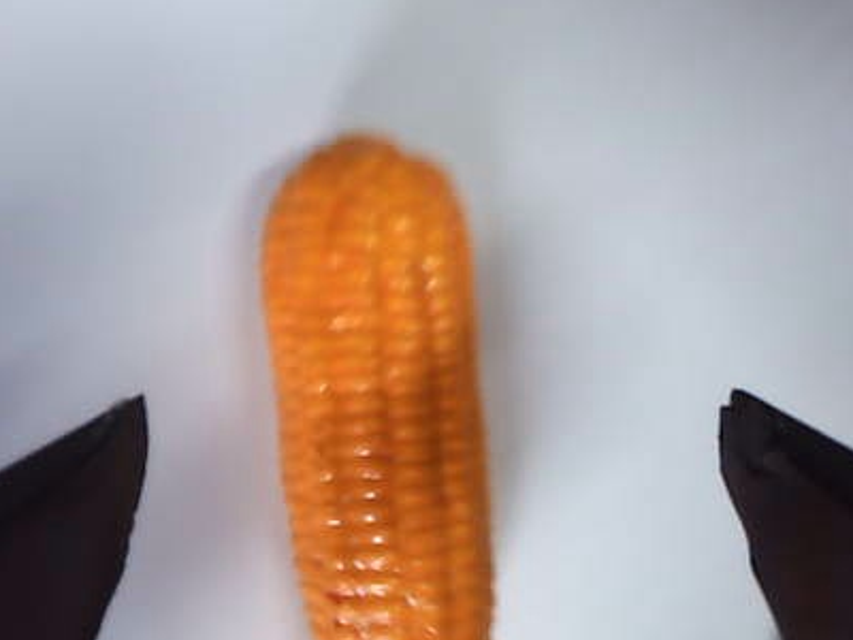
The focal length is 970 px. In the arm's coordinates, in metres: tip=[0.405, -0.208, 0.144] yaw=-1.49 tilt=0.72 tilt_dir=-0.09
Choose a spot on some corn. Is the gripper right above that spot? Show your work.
Corn: at (376, 425)
Where the gripper would land: (389, 477)
Offset right in the picture ≈ -0.002 m
Offset up in the picture ≈ 0.010 m
Picture right, in the arm's axes = (cos(yaw), sin(yaw)) = (cos(-1.49), sin(-1.49)) = (0.081, -0.997)
Picture up, in the arm's axes = (-sin(yaw), cos(yaw)) = (0.997, 0.081)
Move = offset right × picture right + offset up × picture up = -0.002 × (0.081, -0.997) + 0.010 × (0.997, 0.081) = (0.010, 0.003) m
New position = tip + move = (0.405, -0.208) + (0.010, 0.003) = (0.415, -0.205) m
Length of the move = √(0.010² + 0.003²) = 0.010 m
Lined up (within 0.02 m)? 0.010 < 0.02, so yes
